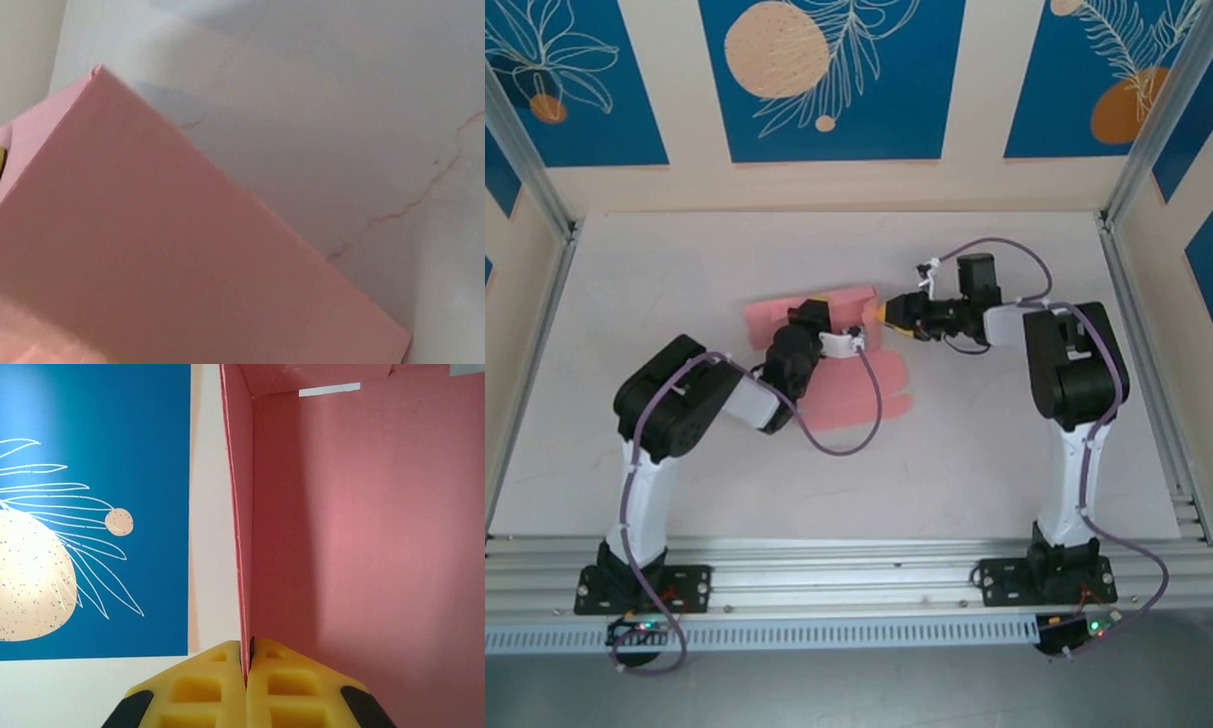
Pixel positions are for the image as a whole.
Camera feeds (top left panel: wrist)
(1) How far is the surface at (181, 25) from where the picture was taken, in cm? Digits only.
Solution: 29.3
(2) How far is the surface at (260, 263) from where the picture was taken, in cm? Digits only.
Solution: 10.3
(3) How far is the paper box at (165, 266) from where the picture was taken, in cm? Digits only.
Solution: 9.0
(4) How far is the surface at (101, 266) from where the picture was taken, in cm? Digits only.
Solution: 8.2
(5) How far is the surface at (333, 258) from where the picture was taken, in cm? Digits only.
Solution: 15.4
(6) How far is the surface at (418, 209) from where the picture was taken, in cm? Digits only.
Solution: 13.2
